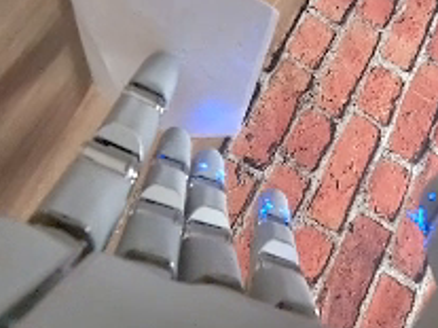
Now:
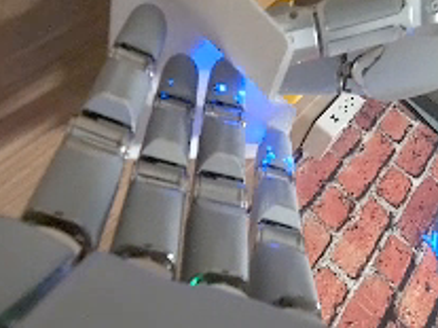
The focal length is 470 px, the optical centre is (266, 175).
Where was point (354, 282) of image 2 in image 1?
[408, 74]
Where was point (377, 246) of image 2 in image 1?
[428, 32]
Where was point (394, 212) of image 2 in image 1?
out of view
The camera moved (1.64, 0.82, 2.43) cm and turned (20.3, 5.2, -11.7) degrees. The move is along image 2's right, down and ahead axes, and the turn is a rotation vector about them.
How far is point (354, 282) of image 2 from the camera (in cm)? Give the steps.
In image 1: (408, 74)
Lens distortion: small, but non-square pixels can throw off triangulation
Depth ≈ 77.8 cm
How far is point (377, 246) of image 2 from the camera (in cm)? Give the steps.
In image 1: (428, 32)
Lens distortion: small, but non-square pixels can throw off triangulation
Depth ≈ 84.0 cm
